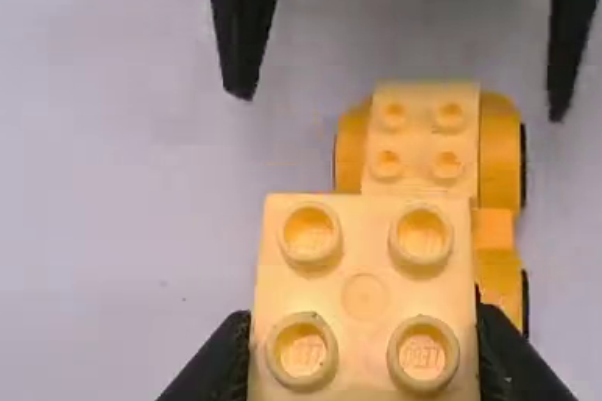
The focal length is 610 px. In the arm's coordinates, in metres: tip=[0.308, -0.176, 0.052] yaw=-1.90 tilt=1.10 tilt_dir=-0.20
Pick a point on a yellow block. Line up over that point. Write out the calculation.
Yellow block: pixel (364, 367)
Spot straight below the gripper: (364, 342)
Error right in the image ≈ 0.003 m
Error up in the image ≈ -0.006 m
Image right, in the arm's axes = (cos(yaw), sin(yaw)) = (cos(-1.90), sin(-1.90)) = (-0.323, -0.946)
Image up, in the arm's axes = (-sin(yaw), cos(yaw)) = (0.946, -0.323)
Move = error right · image right + error up · image up = 0.003 · (-0.323, -0.946) + (-0.006) · (0.946, -0.323) = (-0.007, -0.001) m
New position = tip + move = (0.308, -0.176) + (-0.007, -0.001) = (0.301, -0.177) m
Distance to move = √((-0.007)² + (-0.001)²) = 0.007 m
Lined up already (within 0.02 m)? 0.007 < 0.02, so yes
